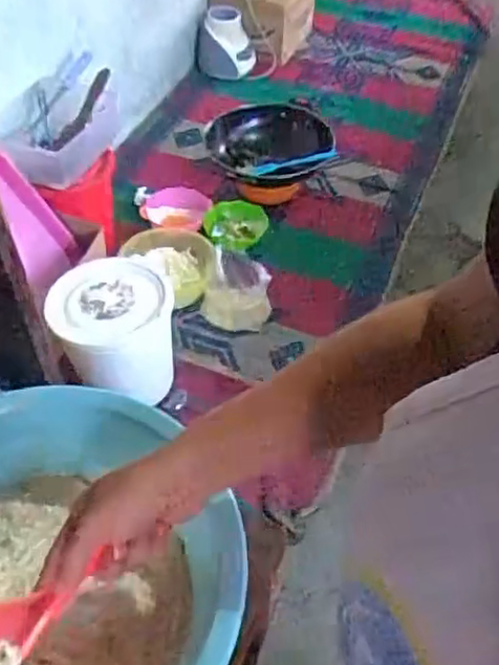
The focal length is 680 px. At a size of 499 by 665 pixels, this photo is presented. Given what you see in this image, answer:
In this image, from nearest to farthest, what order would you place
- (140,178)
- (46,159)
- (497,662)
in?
(497,662) → (46,159) → (140,178)

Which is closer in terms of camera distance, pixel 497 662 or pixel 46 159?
pixel 497 662

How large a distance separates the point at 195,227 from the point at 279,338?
0.41 m

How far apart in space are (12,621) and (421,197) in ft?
5.78

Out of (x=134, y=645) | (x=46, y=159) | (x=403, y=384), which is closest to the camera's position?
(x=403, y=384)

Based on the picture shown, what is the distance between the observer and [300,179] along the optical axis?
1.85 meters

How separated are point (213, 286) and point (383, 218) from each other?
1.977 feet

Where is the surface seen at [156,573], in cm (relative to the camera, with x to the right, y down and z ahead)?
(-7.0, 18.3, 51.6)

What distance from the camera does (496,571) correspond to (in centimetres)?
21.0

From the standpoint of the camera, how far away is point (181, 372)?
1508 mm

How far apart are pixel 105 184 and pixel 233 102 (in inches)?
32.66

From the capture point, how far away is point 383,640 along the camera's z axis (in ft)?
0.79

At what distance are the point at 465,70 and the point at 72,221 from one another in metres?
1.70

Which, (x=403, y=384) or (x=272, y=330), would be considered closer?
(x=403, y=384)

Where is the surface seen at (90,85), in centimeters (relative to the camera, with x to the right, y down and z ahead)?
(-37.2, -58.0, 161.2)

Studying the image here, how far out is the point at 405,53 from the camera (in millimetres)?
2443

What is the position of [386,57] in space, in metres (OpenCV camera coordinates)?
(0.485, -0.977, 2.409)

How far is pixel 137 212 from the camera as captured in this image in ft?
6.06

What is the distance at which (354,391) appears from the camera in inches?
17.13

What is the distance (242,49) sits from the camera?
2.23 metres

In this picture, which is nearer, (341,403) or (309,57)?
(341,403)

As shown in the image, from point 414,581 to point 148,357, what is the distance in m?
1.20

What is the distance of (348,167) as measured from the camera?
1.93 meters
